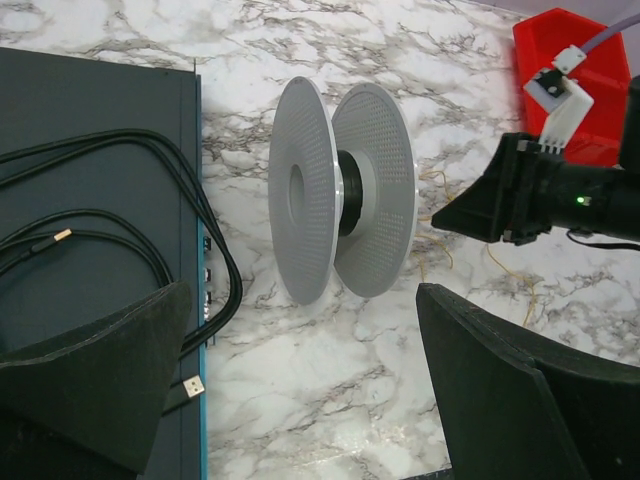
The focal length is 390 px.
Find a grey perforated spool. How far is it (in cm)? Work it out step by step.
Pixel: (370, 129)
Edge pixels: (373, 84), (376, 295)
Size in the image = sqrt((376 - 373)**2 + (295 - 84)**2) = 211 px
Physical size ~ 18.1 cm
Distance from the camera = focal length * physical size / size in the image = 390 * 18.1 / 211 = 33.5 cm
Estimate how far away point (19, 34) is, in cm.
41.7
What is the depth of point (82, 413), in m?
0.08
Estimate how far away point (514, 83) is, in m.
0.66
